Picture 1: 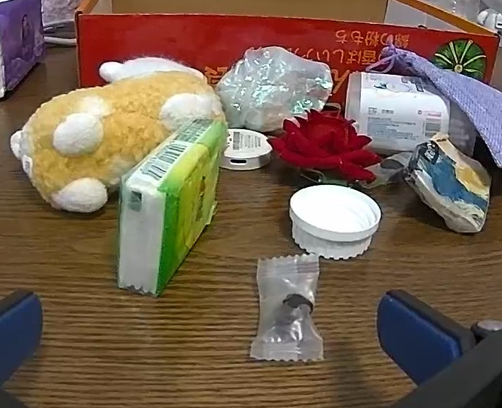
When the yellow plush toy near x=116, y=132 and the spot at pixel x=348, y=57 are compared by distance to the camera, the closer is the yellow plush toy near x=116, y=132.
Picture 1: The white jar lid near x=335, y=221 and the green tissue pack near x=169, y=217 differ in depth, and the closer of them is the green tissue pack.
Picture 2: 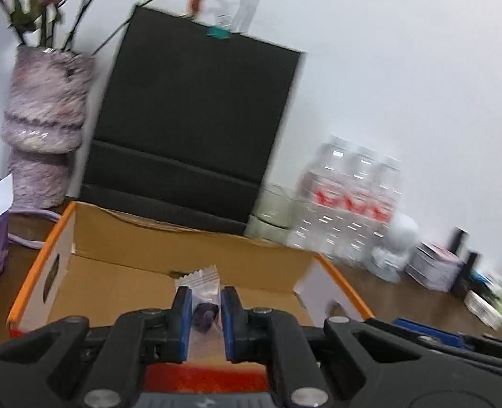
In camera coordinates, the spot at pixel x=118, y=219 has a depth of 39.1 cm.
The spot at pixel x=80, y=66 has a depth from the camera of 42.2 cm.
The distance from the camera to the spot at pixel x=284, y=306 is 45.5 cm.
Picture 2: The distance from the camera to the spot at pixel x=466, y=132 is 68.5 cm.
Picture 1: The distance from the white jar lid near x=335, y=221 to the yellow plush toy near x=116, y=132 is 10.6 cm.
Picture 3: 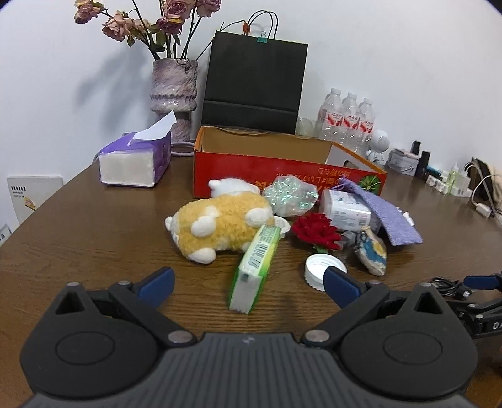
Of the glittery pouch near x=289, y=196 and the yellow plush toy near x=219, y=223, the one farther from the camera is the glittery pouch.
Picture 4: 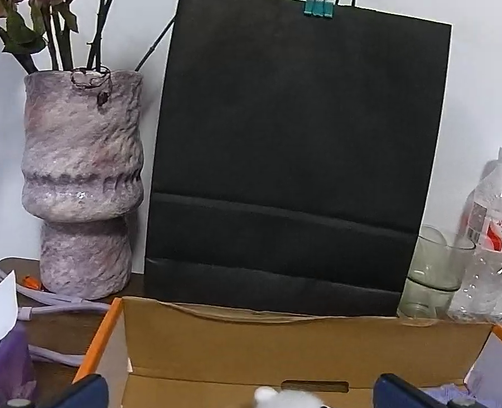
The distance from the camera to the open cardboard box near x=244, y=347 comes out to 30.6 cm.
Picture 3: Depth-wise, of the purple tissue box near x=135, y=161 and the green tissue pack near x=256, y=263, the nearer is the green tissue pack.
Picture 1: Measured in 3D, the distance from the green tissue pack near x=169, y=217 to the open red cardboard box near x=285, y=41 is 21.5 cm.
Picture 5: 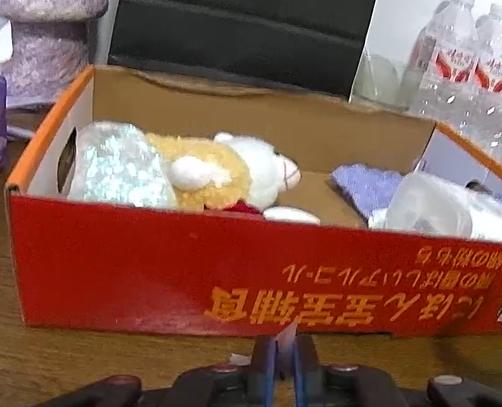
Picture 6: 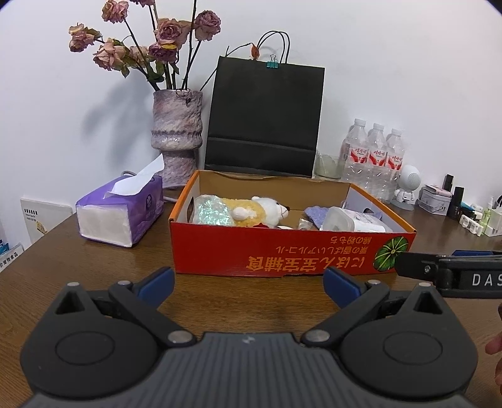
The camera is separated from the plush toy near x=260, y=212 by 32.6 cm.
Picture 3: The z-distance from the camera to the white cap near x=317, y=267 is 21.3 cm.
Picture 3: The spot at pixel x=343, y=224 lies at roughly 29.0 cm from the camera.
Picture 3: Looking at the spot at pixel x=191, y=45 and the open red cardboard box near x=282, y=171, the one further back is the spot at pixel x=191, y=45.
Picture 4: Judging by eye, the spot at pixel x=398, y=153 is 35.7 cm from the camera.
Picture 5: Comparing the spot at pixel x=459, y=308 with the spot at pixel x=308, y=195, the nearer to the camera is the spot at pixel x=459, y=308.
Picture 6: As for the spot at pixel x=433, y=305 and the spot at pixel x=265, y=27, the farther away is the spot at pixel x=265, y=27.
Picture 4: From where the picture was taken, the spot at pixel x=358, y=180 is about 36.8 cm away.
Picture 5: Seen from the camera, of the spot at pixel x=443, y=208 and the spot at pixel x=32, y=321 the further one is the spot at pixel x=443, y=208.
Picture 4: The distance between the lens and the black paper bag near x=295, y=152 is 36.9 cm.
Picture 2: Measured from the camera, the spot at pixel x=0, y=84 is 48.1 cm away.
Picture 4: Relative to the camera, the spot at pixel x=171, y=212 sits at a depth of 37.8 cm.
